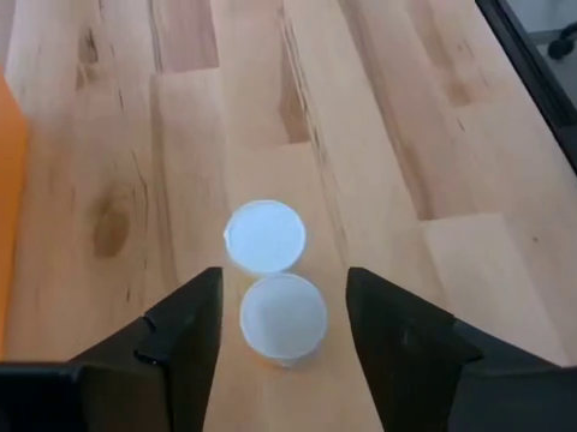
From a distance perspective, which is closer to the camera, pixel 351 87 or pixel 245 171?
pixel 245 171

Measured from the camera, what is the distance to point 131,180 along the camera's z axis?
203 mm

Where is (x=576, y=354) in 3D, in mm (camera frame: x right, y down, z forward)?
(129, 62, 184)

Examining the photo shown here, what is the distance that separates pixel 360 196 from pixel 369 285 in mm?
121

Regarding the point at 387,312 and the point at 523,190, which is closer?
the point at 387,312

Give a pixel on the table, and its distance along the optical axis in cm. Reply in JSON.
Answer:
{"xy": [398, 133], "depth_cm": 22.9}

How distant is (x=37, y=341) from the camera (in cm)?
16.5

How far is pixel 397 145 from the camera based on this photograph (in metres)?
0.226

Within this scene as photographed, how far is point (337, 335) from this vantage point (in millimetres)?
179

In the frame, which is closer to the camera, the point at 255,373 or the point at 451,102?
the point at 255,373

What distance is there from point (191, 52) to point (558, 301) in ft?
0.805

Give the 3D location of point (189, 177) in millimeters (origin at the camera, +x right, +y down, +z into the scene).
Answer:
(-54, -21, 207)

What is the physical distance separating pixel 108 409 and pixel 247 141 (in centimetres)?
19.2

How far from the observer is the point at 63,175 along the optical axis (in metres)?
0.201

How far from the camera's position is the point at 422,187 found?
21.5 centimetres

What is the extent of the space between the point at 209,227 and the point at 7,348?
0.106 metres

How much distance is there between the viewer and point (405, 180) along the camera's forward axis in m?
0.216

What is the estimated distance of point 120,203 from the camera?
0.647 ft
